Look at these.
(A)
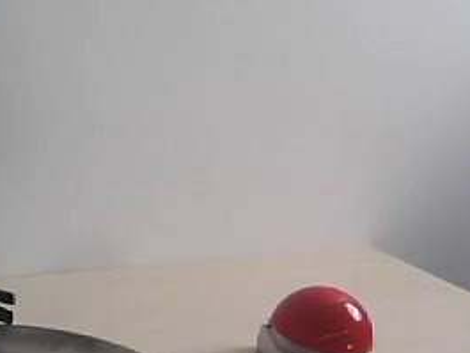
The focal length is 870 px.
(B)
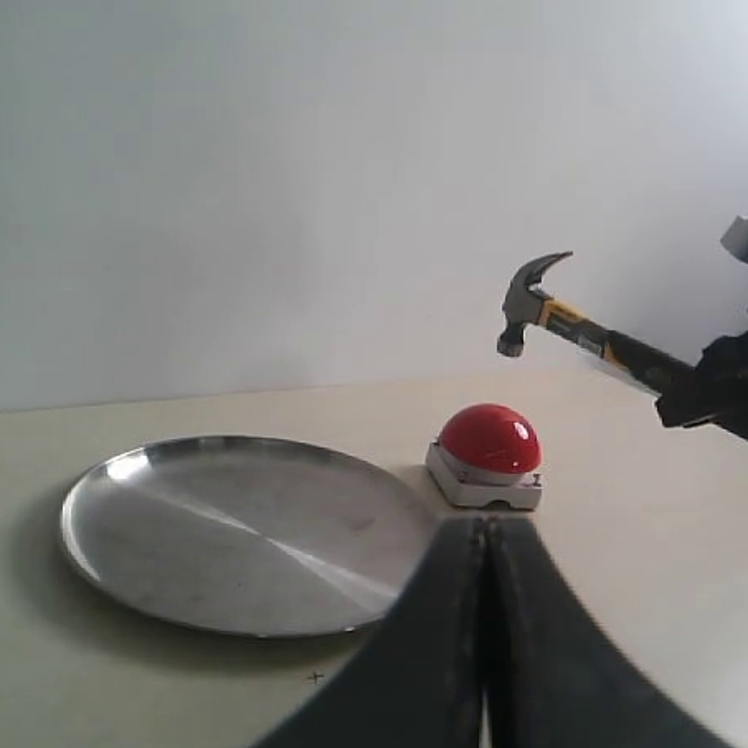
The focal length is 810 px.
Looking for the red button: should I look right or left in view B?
right
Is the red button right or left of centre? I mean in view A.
right
